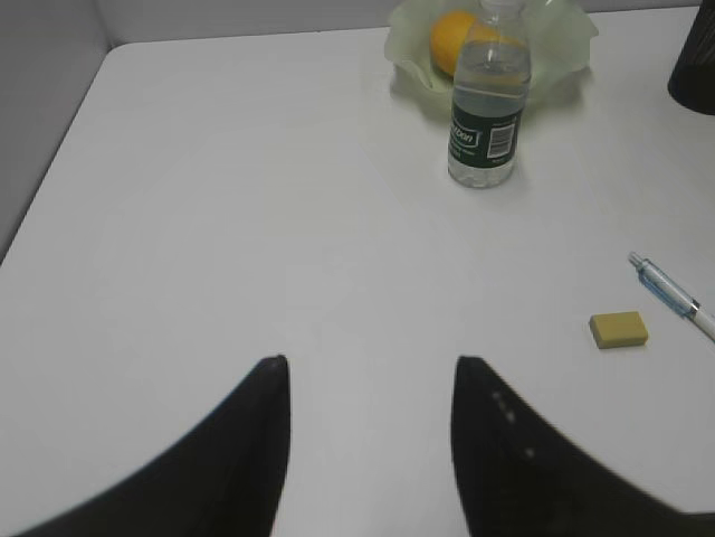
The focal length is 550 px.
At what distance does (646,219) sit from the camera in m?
0.455

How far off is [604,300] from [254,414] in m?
0.373

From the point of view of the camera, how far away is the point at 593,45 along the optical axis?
629mm

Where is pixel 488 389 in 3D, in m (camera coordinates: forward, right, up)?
(0.100, 0.024, -0.025)

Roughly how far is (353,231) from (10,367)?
273mm

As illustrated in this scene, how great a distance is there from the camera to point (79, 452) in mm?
354

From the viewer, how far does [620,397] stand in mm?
358

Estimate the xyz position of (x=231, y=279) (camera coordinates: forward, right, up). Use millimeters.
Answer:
(438, -100, -23)

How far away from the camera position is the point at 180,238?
0.469 metres

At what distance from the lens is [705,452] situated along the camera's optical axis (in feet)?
1.095

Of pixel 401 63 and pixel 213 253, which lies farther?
pixel 401 63

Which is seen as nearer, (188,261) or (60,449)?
(60,449)

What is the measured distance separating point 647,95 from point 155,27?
1.843 ft

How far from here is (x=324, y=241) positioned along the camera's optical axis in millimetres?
458

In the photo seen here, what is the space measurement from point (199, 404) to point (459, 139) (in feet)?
0.947

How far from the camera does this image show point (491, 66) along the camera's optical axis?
411mm

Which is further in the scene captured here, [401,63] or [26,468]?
[401,63]

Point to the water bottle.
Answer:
(488, 112)
